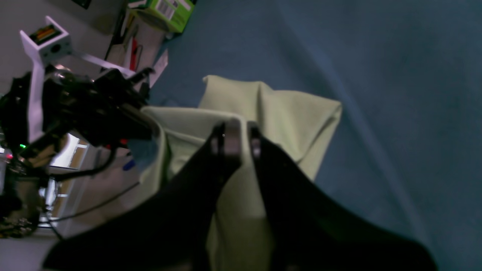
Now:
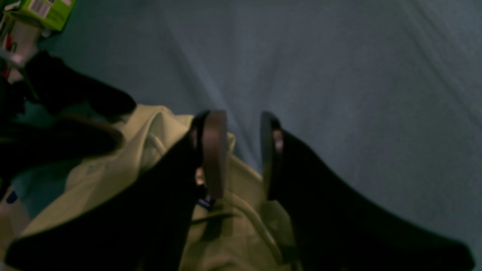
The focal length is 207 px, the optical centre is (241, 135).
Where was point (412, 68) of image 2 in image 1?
out of view
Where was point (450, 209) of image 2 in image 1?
out of view
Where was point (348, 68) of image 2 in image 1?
out of view
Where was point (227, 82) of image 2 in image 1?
[339, 40]
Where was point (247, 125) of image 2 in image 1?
[363, 86]
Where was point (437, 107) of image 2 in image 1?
out of view
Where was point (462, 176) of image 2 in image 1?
out of view
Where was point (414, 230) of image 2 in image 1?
on the gripper
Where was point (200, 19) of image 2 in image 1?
out of view
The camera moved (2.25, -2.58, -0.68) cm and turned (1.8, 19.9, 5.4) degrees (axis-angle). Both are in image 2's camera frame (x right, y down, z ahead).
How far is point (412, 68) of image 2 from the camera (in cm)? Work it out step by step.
Match in image 1: out of view, so can't triangulate
Depth by eye ≈ 12.3 cm
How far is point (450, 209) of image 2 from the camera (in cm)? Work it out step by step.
Match in image 1: out of view, so can't triangulate
Depth by eye ≈ 10.4 cm
